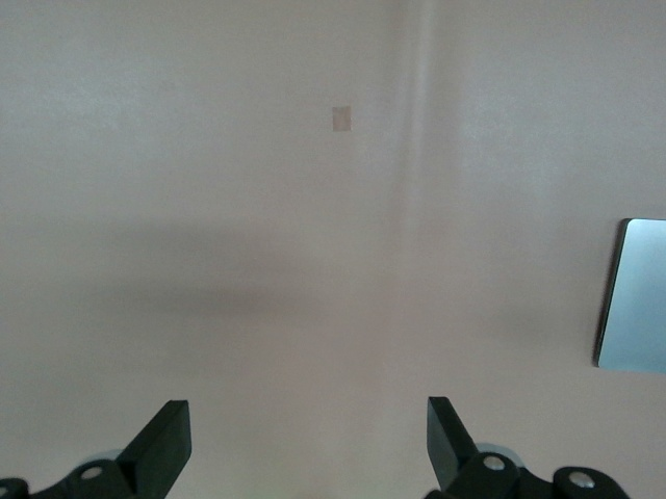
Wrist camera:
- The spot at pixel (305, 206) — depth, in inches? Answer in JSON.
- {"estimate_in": 20.5}
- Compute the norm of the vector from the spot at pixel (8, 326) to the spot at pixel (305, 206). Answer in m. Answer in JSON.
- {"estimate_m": 0.459}
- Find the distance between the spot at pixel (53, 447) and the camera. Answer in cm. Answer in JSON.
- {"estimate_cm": 60.9}
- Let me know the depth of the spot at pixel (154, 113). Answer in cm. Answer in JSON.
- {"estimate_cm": 50.2}
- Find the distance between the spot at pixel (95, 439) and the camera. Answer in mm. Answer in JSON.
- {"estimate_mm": 604}
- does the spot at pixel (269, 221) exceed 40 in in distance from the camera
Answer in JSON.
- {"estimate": false}
